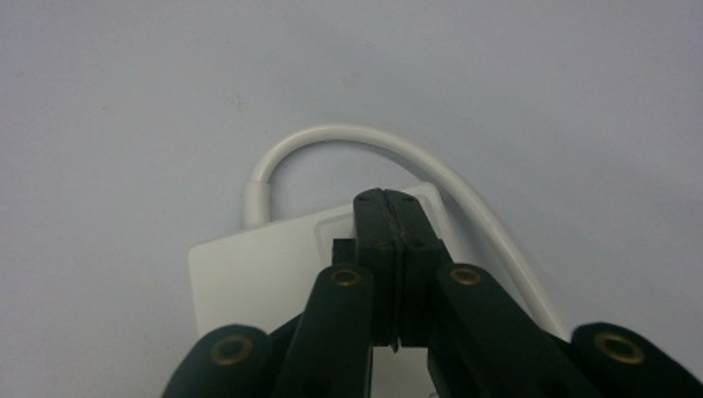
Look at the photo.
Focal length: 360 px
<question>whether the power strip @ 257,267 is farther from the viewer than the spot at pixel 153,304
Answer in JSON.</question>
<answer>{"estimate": false}</answer>
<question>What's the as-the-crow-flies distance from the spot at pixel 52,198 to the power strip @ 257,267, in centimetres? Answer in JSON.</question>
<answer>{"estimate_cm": 10.4}</answer>
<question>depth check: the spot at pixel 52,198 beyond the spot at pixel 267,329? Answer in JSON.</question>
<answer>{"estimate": true}</answer>
